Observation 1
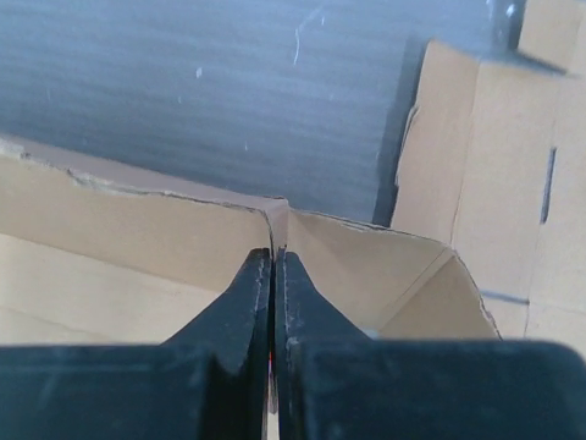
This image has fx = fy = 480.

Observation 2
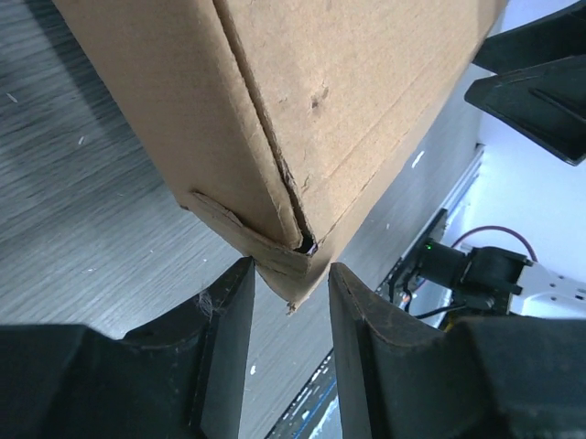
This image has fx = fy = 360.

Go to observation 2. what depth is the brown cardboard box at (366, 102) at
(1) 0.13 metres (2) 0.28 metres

(1) 0.13 metres

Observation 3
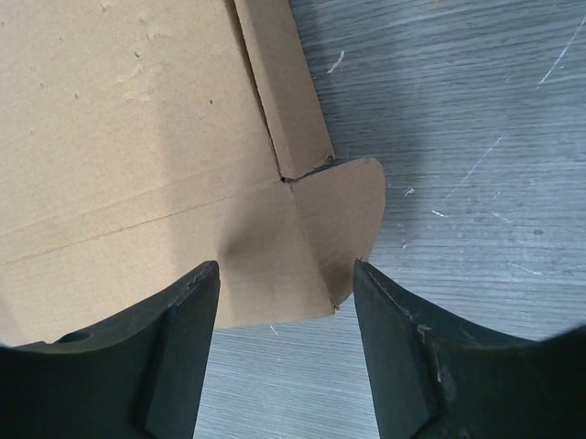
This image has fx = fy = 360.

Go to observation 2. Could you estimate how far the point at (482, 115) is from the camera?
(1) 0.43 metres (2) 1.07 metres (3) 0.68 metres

(3) 0.68 metres

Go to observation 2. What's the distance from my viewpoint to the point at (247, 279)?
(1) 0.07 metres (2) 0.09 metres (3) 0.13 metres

(3) 0.13 metres

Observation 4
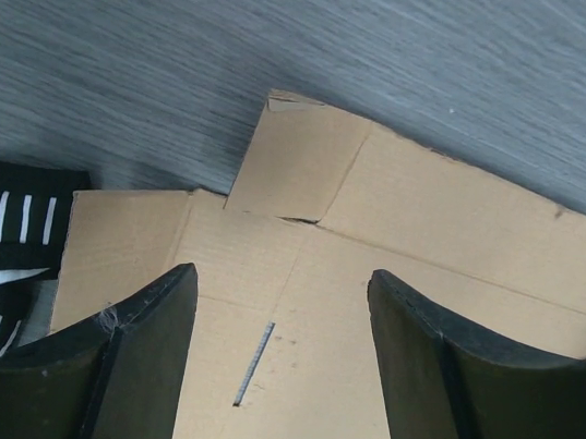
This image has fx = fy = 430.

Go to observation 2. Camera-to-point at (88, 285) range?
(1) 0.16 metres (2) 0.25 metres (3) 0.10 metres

(1) 0.16 metres

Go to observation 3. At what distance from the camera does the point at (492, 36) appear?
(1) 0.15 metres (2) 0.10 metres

(1) 0.15 metres

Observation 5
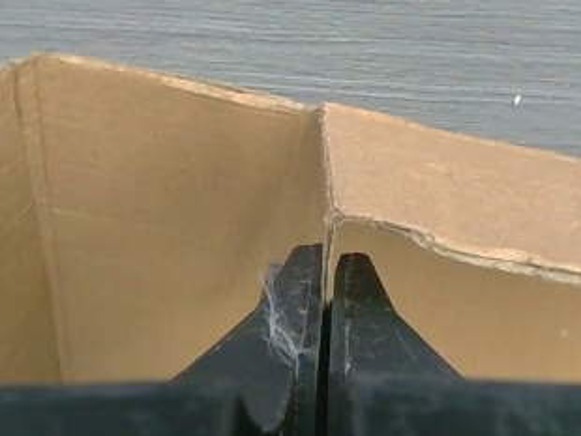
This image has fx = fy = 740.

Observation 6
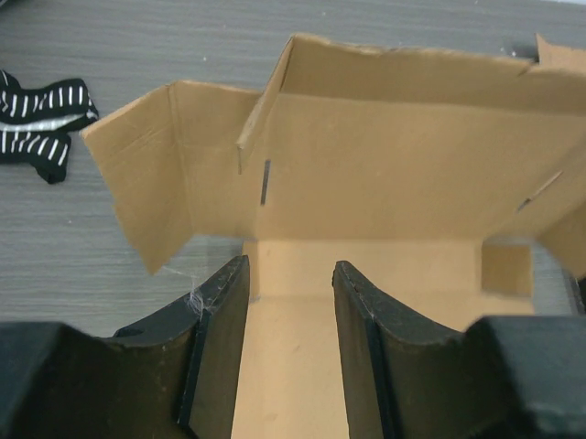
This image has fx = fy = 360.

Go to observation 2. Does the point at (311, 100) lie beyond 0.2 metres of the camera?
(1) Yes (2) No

(2) No

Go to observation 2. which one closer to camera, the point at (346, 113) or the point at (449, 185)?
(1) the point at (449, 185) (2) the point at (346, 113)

(2) the point at (346, 113)

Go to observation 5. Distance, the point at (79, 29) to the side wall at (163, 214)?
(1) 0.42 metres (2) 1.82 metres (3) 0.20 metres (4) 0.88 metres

(3) 0.20 metres

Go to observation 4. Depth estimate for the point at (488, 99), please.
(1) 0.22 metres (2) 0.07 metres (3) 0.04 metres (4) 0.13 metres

(1) 0.22 metres

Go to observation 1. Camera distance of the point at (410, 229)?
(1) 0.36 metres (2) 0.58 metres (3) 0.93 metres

(1) 0.36 metres

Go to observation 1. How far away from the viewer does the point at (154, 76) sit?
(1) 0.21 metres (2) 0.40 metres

(2) 0.40 metres

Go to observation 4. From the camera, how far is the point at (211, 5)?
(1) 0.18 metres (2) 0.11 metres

(1) 0.18 metres

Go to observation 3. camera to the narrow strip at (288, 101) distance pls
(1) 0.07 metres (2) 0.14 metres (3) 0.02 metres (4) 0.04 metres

(2) 0.14 metres

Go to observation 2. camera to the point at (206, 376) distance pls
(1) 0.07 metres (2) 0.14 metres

(1) 0.07 metres

